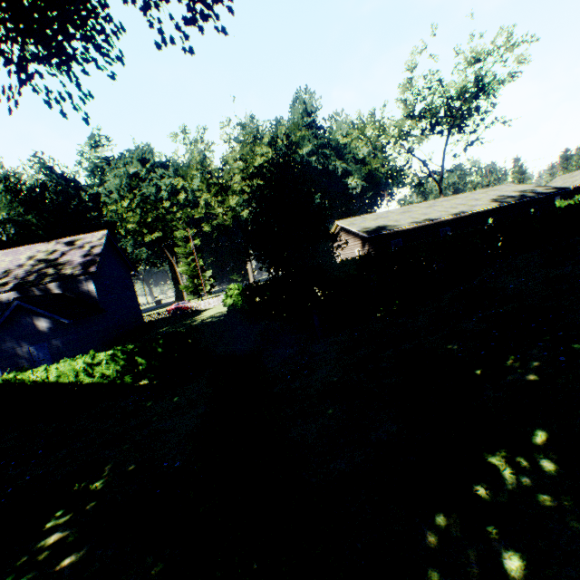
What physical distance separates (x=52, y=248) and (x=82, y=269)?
19.9 ft

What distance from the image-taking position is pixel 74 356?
21.2m

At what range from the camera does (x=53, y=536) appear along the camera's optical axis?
5266mm

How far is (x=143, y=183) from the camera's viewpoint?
205 feet

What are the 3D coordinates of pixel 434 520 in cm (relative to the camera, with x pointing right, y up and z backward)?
(193, -308, -388)

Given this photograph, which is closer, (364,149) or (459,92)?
(459,92)

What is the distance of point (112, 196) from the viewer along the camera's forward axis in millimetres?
60312

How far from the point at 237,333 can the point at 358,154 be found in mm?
69711

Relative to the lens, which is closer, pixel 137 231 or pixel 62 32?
pixel 62 32

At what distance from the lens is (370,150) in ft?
242

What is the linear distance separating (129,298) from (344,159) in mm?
57456

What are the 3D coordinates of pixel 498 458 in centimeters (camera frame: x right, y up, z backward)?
(327, -263, -454)

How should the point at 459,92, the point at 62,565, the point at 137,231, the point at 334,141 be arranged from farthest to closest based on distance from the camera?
the point at 334,141 → the point at 137,231 → the point at 459,92 → the point at 62,565

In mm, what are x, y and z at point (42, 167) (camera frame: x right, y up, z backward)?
(-48530, 24043, -56781)

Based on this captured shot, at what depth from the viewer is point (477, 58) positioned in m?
31.4

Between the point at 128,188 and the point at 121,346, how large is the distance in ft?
199

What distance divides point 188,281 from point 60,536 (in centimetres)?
6128

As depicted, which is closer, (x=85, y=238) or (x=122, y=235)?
(x=85, y=238)

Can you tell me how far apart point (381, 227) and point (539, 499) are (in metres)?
23.7

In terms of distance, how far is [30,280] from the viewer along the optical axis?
25.0 metres

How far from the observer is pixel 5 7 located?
6.96 metres

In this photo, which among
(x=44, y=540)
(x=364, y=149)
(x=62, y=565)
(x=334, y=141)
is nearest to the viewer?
(x=62, y=565)

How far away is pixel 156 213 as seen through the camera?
60.2m
